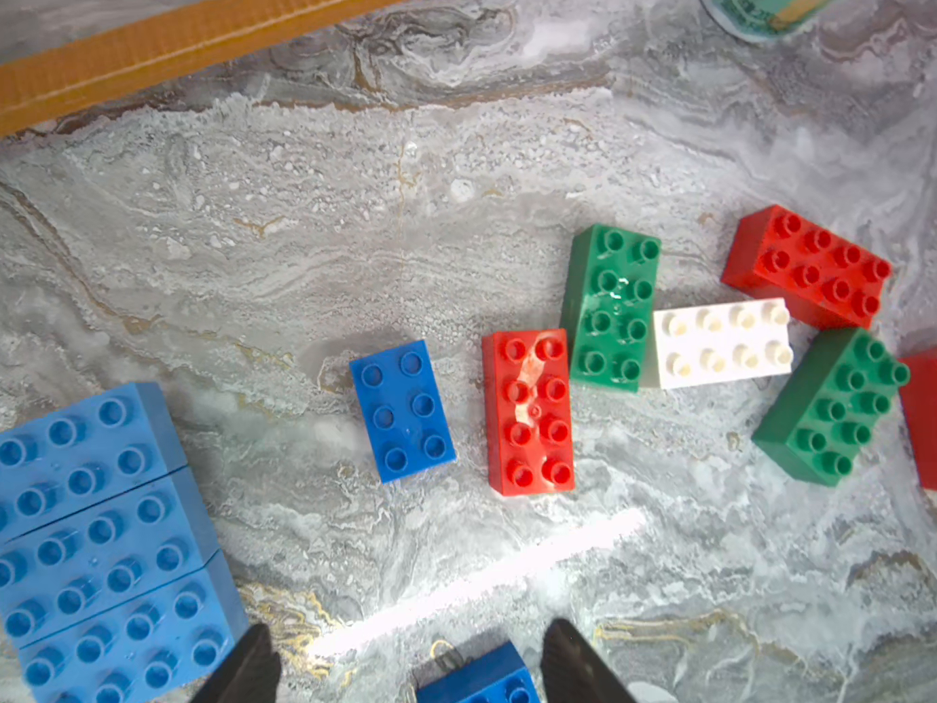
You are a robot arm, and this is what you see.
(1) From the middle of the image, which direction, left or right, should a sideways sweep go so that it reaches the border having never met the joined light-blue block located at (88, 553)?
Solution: right
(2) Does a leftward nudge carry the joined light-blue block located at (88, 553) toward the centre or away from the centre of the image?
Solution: away from the centre
